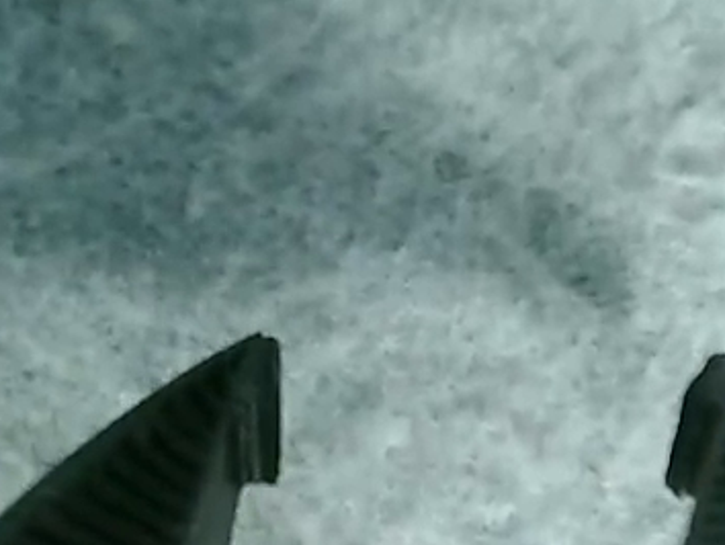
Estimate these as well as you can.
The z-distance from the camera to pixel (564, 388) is 140 millimetres.
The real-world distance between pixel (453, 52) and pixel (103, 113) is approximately 49 millimetres.
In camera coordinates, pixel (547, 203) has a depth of 131 millimetres.
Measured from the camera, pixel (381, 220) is 132 millimetres away.
